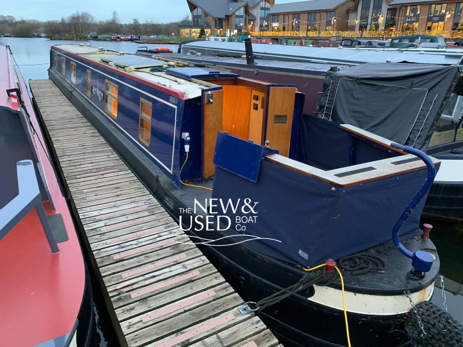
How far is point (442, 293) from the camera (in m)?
3.12
